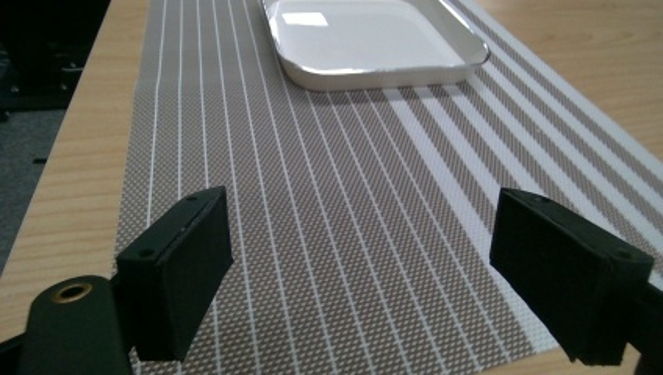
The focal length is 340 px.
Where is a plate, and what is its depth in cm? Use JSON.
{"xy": [376, 39], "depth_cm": 26.9}
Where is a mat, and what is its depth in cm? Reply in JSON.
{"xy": [313, 203], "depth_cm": 16.2}
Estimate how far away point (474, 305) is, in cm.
13.7
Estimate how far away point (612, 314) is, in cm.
6.4
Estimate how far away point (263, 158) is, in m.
0.18
